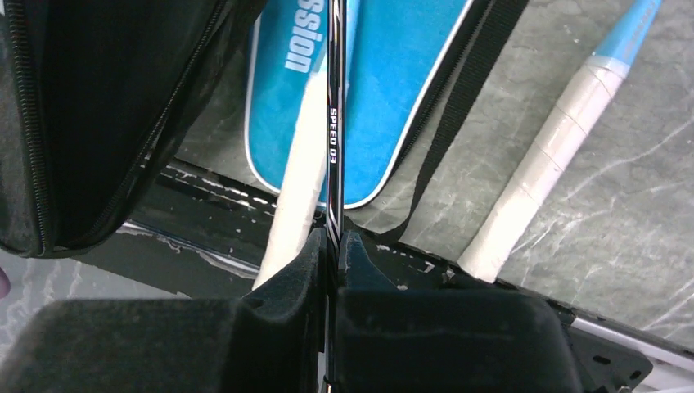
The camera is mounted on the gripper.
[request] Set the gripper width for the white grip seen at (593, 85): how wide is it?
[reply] It measures about 2.5 centimeters.
